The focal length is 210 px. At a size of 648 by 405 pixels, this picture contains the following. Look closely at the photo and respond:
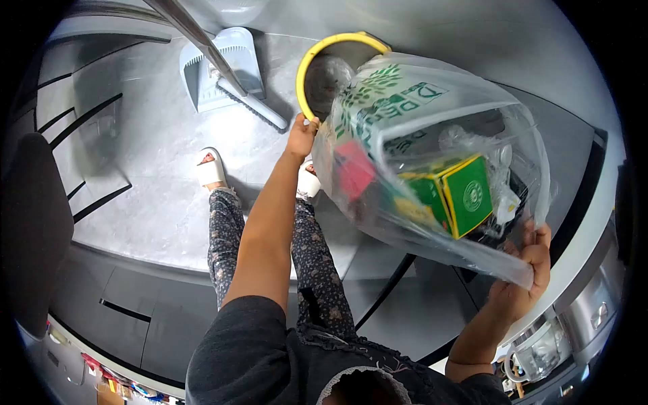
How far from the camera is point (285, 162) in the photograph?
1.222 feet

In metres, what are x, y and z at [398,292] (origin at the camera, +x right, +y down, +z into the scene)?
(0.294, 0.286, 0.654)

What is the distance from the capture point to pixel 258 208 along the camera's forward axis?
1.025ft

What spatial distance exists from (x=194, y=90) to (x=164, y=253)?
3.244ft

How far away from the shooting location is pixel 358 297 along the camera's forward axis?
898 mm

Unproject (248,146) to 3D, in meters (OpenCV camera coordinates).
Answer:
(-0.258, -0.252, 0.743)

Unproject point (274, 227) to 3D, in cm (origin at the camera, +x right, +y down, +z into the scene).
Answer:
(-6.1, 2.2, 30.1)

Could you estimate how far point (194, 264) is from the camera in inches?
42.07

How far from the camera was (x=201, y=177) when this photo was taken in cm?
73.4

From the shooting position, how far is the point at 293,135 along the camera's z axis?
40.7 cm

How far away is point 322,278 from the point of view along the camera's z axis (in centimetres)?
55.1

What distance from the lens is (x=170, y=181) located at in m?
0.78

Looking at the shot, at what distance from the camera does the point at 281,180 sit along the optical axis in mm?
341

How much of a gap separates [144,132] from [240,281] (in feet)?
2.90
